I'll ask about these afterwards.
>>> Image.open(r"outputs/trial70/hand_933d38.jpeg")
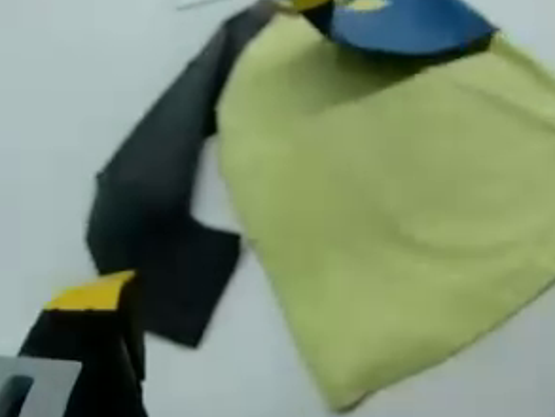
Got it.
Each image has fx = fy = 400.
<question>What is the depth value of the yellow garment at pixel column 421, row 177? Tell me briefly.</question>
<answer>Looks like 28.6 cm.</answer>
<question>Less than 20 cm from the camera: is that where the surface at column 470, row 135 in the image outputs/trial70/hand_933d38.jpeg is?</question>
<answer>no</answer>
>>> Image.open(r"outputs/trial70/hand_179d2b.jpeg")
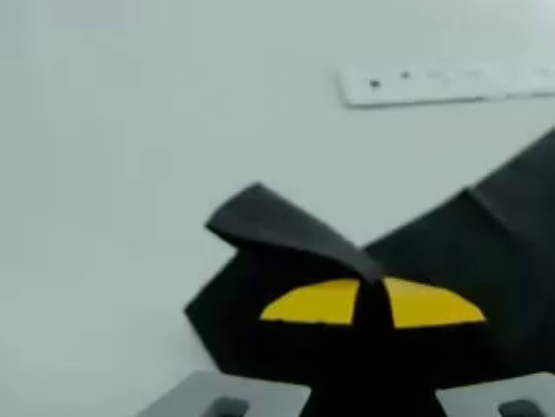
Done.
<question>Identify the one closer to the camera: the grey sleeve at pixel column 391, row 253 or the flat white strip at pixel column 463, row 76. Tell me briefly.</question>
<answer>That's the grey sleeve.</answer>
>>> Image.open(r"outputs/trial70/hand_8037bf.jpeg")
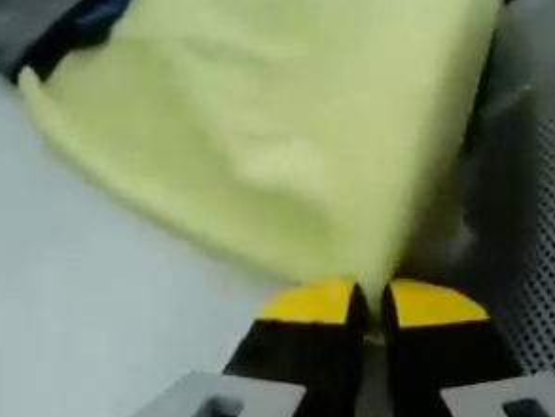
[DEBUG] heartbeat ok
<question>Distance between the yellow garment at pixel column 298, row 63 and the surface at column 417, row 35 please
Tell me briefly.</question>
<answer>Looks like 5.7 cm.</answer>
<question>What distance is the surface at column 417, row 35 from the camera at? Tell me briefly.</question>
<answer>That's 16.2 cm.</answer>
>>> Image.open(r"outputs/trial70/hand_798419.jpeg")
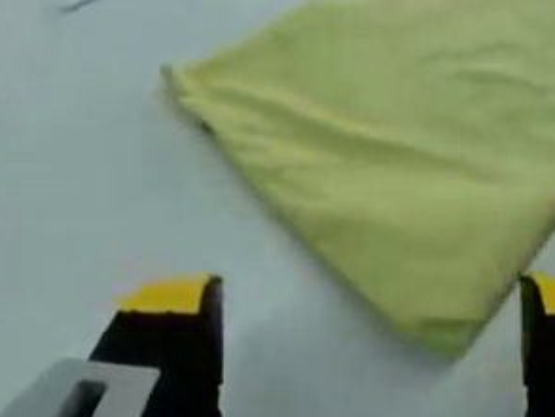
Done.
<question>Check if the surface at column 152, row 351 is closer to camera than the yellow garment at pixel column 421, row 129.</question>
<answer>yes</answer>
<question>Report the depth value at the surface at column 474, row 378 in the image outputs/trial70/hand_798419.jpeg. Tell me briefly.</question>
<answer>It's about 13.2 cm away.</answer>
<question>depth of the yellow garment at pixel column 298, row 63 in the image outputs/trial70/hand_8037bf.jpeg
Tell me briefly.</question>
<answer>I'd estimate 17.5 cm.</answer>
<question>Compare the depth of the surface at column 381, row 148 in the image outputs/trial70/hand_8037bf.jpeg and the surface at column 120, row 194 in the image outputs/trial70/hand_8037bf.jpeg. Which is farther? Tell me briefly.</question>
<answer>I think the surface at column 120, row 194 in the image outputs/trial70/hand_8037bf.jpeg.</answer>
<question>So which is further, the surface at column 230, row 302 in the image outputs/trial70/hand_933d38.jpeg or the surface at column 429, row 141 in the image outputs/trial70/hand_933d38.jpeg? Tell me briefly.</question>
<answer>The surface at column 429, row 141 in the image outputs/trial70/hand_933d38.jpeg is farther.</answer>
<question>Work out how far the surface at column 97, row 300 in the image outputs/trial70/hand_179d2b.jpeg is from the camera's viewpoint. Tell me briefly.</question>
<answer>Close to 22.7 cm.</answer>
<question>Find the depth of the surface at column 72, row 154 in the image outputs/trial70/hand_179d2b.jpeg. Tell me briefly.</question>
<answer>Around 30.3 cm.</answer>
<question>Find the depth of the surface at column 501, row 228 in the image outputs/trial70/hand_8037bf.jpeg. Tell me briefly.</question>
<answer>It's about 15.2 cm away.</answer>
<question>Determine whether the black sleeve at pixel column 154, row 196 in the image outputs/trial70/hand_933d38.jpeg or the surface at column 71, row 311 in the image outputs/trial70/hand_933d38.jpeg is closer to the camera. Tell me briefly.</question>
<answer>I'd say the surface at column 71, row 311 in the image outputs/trial70/hand_933d38.jpeg.</answer>
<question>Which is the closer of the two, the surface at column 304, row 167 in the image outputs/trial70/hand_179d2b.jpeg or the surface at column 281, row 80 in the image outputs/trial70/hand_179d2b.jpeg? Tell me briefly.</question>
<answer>Should be the surface at column 304, row 167 in the image outputs/trial70/hand_179d2b.jpeg.</answer>
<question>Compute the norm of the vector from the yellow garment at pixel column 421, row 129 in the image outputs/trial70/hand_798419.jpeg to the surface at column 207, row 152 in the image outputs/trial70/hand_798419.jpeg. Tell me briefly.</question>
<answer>approx 11.1 cm</answer>
